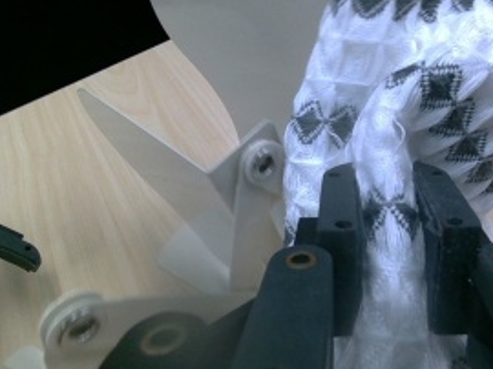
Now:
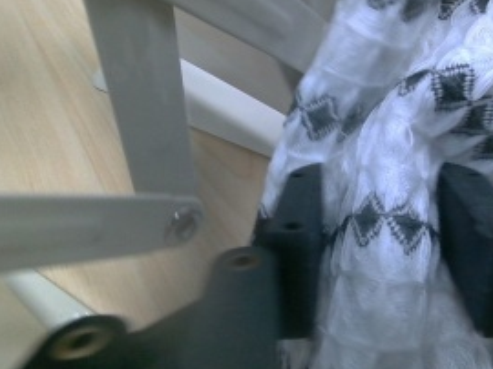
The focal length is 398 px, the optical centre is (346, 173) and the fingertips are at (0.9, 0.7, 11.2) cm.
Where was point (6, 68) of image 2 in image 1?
[91, 240]
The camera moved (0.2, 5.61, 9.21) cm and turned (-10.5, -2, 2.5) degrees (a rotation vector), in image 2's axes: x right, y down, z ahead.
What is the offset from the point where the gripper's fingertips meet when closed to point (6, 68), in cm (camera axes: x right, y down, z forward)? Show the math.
In image 1: (91, 240)
Lens distortion: small
With the camera's turn undone = (91, 240) rotated by (10.5, 2, -2.5) degrees = (115, 176)
Shift in x = 115 - 6 = 109 px
Pixels from centre = 115 - 346 = -231 px
Depth = (focal length * move right - pixels from centre * move ahead) / shift = (398 * 0.2 - (-231) * 9.21) / 109 = (79.6 - (-2127.51)) / 109 = 2207.11 / 109 = 20.2 cm
Right of the camera ~ -17.4 cm
Down from the camera ~ -5.4 cm
Offset = (right, down, depth) - fingertips = (-17.4, -5.4, 20.2) - (0.9, 0.7, 11.2) = (-18.3, -6.1, 9.0) cm
Between the fingers? no
